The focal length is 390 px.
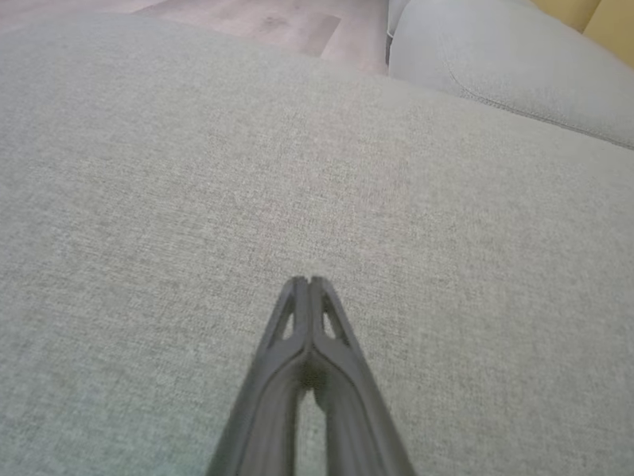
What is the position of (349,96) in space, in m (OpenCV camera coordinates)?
(0.025, -0.107, 0.303)

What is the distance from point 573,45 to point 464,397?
100.3cm

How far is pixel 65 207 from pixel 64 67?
0.150 m

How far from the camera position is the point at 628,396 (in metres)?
0.150

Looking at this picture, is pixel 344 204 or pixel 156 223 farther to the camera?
pixel 344 204

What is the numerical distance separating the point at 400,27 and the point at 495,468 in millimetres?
1448

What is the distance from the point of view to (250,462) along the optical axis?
5.6 cm

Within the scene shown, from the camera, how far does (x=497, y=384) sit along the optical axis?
14.3 centimetres

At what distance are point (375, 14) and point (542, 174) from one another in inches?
99.04

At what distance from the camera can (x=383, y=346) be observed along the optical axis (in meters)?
0.145

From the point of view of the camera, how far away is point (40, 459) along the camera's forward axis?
0.101 meters

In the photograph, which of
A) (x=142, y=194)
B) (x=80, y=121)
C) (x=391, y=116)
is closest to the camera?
(x=142, y=194)

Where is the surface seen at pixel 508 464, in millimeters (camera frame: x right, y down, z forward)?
(64, 75, 126)

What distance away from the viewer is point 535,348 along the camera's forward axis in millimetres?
157

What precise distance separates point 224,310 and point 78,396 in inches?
2.10

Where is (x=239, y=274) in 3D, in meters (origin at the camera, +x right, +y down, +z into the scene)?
(-0.031, 0.015, 0.155)

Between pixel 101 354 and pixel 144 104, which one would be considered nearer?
pixel 101 354

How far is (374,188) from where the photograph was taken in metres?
0.212

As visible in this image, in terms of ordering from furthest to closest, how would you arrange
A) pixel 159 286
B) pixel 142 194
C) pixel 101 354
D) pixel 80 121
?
pixel 80 121
pixel 142 194
pixel 159 286
pixel 101 354

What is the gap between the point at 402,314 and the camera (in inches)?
6.14

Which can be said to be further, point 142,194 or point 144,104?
point 144,104

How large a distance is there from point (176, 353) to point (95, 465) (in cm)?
3.9

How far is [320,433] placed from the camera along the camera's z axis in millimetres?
120
